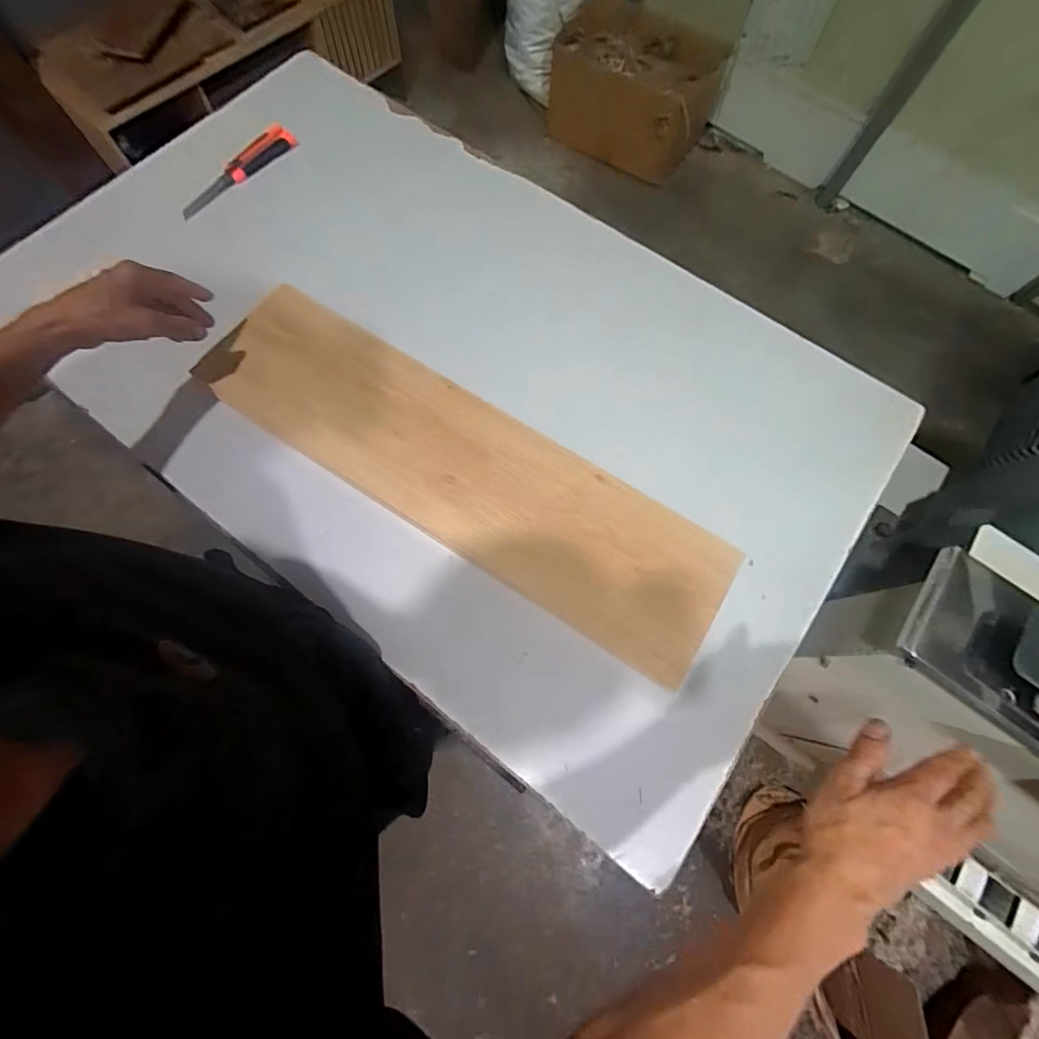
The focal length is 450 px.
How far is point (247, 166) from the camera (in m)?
0.68
